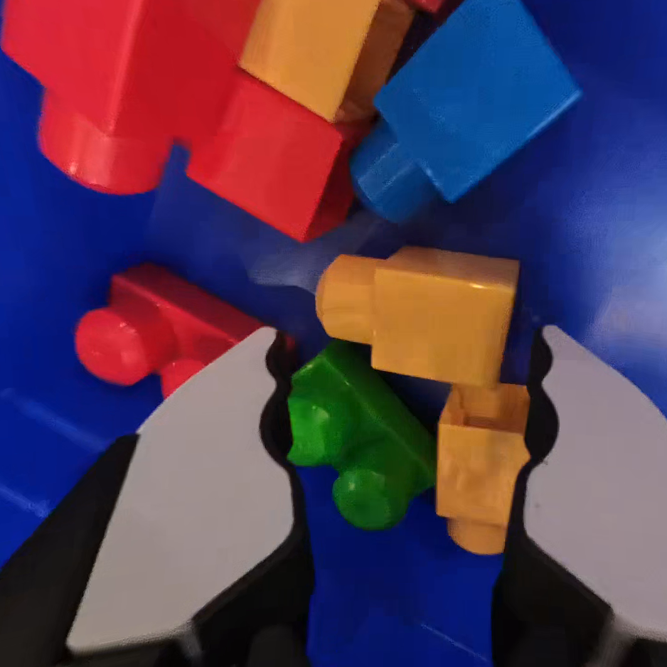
* **nearer the camera, the spot at pixel (x=162, y=307) or the spot at pixel (x=263, y=376):** the spot at pixel (x=263, y=376)
* **depth to the green block at (x=357, y=430):** 17.6 centimeters
* **range to the spot at pixel (x=279, y=292):** 19.1 centimeters
* **range the spot at pixel (x=346, y=196) to the green block at (x=357, y=430):** 7.8 centimeters
* **deeper object, the spot at pixel (x=421, y=550) vs the spot at pixel (x=93, y=61):** the spot at pixel (x=421, y=550)
